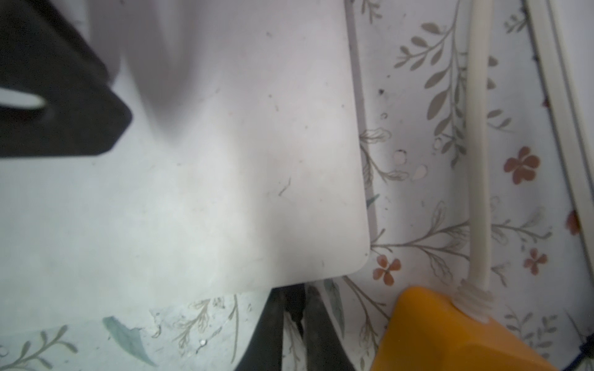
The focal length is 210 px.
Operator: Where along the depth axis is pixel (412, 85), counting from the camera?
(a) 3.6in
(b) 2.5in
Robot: a
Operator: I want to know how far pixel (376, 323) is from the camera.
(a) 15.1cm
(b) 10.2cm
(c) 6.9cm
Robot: b
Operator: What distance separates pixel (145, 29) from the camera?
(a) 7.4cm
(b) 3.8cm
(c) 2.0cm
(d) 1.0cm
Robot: a
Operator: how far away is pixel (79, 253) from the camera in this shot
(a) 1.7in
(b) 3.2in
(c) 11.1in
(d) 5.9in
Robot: b
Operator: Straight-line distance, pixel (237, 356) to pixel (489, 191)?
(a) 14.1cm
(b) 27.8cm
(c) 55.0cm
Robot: a
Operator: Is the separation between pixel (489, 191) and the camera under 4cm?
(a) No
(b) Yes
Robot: a
